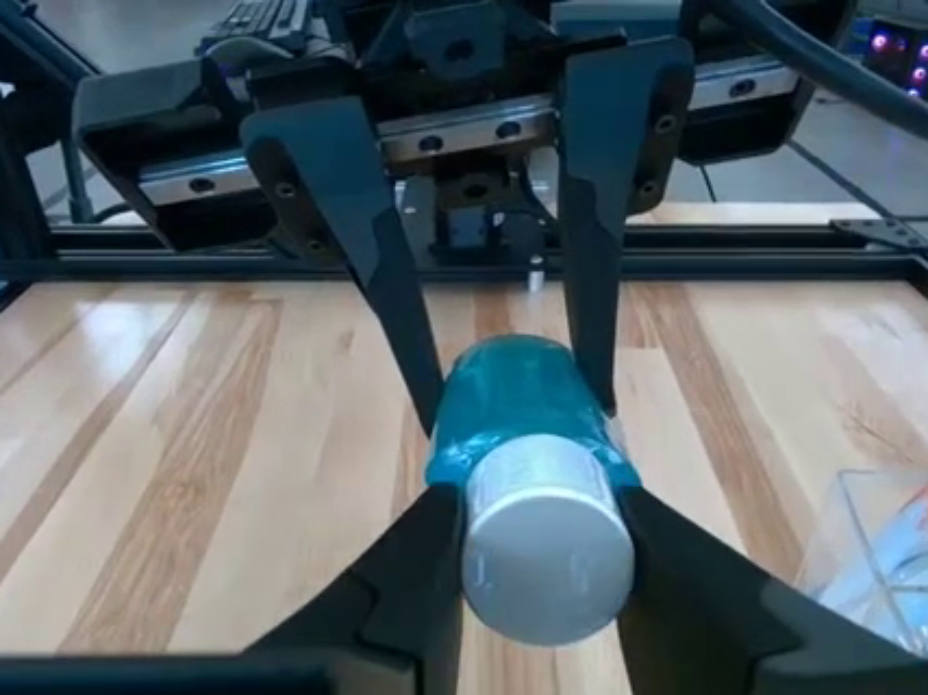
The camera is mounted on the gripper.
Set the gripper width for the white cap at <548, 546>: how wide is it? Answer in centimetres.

About 2.0 cm across.

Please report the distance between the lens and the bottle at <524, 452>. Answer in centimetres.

Close to 10.0 cm.

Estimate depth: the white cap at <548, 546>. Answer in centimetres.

Approximately 8.7 cm.

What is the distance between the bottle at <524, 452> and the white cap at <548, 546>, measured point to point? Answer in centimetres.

About 1.6 cm.

